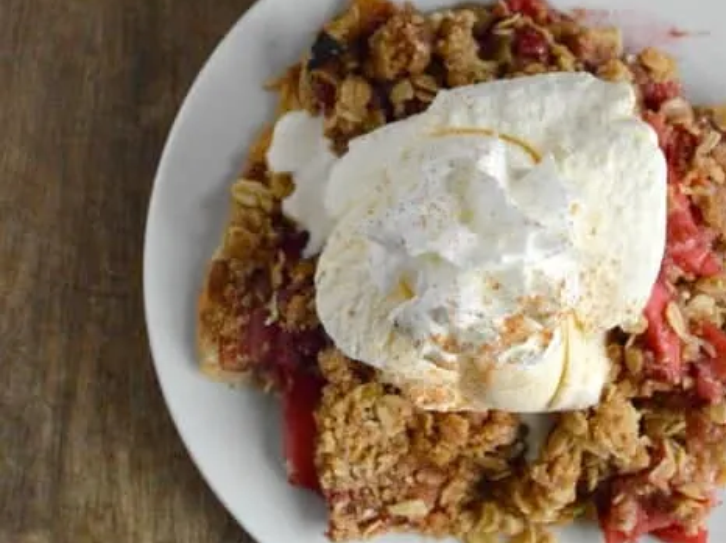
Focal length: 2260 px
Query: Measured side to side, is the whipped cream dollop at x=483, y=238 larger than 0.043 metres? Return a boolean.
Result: True
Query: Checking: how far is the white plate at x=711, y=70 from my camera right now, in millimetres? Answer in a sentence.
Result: Seen from the camera, the white plate at x=711, y=70 lies at a depth of 583 millimetres.
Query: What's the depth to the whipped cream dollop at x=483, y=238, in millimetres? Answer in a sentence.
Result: The whipped cream dollop at x=483, y=238 appears at a camera distance of 518 millimetres.
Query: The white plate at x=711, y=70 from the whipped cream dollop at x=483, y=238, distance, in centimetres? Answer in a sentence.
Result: The 3D distance between the white plate at x=711, y=70 and the whipped cream dollop at x=483, y=238 comes to 9.5 centimetres.
